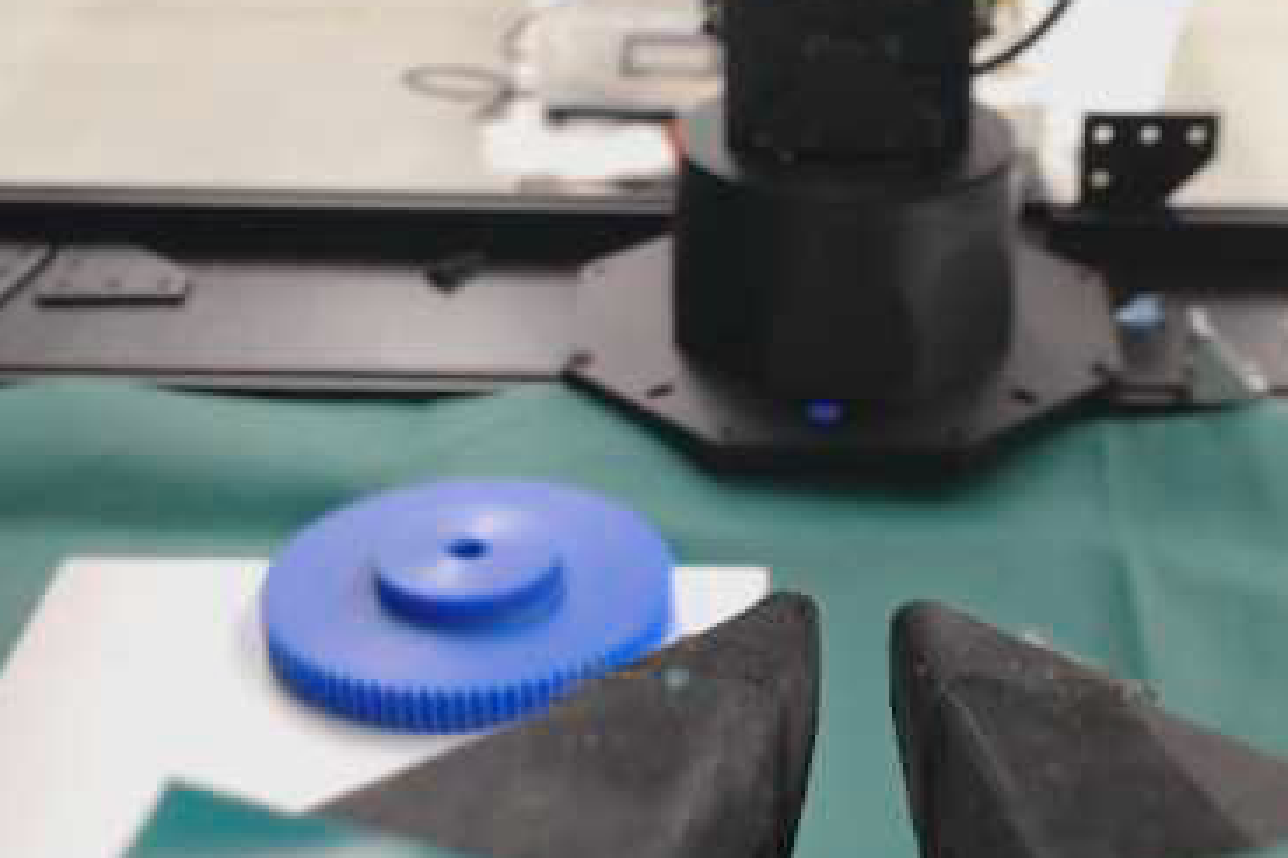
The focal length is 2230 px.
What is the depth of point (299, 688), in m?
0.622
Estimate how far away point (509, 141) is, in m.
2.715
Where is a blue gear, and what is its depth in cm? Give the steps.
Location: (453, 604)
Opposite edges: (264, 605), (670, 605)
Size in pixels = 670 - 264 = 406 px
Physical size ~ 11.5 cm
Depth = focal length * physical size / size in pixels = 2230 * 11.5 / 406 = 63.2 cm
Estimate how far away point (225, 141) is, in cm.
276.7
